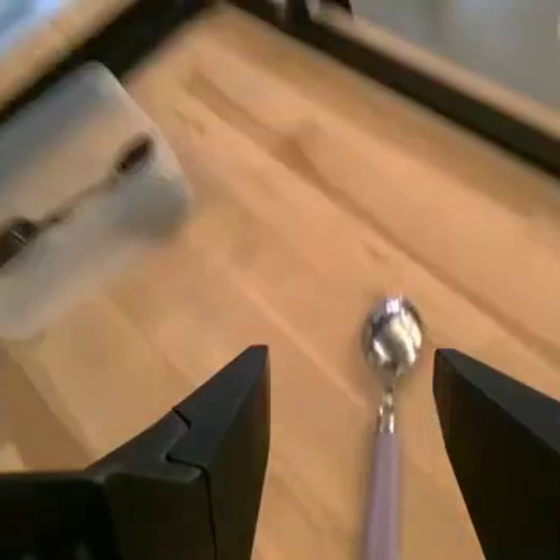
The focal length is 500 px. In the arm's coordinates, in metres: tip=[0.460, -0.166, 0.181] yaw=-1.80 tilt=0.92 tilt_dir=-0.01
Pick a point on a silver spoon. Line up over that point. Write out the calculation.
Silver spoon: pixel (392, 327)
Going straight down, the gripper lands at: (435, 486)
Gap right in the picture ≈ -0.015 m
Gap up in the picture ≈ 0.087 m
Picture right, in the arm's axes = (cos(yaw), sin(yaw)) = (cos(-1.80), sin(-1.80)) = (-0.227, -0.974)
Picture up, in the arm's axes = (-sin(yaw), cos(yaw)) = (0.974, -0.227)
Move = gap right × picture right + gap up × picture up = -0.015 × (-0.227, -0.974) + 0.087 × (0.974, -0.227) = (0.088, -0.005) m
Goal = tip + move = (0.460, -0.166) + (0.088, -0.005) = (0.548, -0.171) m
Distance to move = √(0.088² + (-0.005)²) = 0.088 m
Already lined up (within 0.02 m)? 0.088 ≥ 0.02, so no
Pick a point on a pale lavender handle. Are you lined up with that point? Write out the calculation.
Pale lavender handle: pixel (386, 476)
Going straight down, the gripper lands at: (435, 486)
Gap right in the picture ≈ -0.025 m
Gap up in the picture ≈ 0.005 m
Picture right, in the arm's axes = (cos(yaw), sin(yaw)) = (cos(-1.80), sin(-1.80)) = (-0.227, -0.974)
Picture up, in the arm's axes = (-sin(yaw), cos(yaw)) = (0.974, -0.227)
Move = gap right × picture right + gap up × picture up = -0.025 × (-0.227, -0.974) + 0.005 × (0.974, -0.227) = (0.011, 0.023) m
Goal = tip + move = (0.460, -0.166) + (0.011, 0.023) = (0.471, -0.143) m
Distance to move = √(0.011² + 0.023²) = 0.025 m
Lined up (within 0.02 m)? 0.025 ≥ 0.02, so no
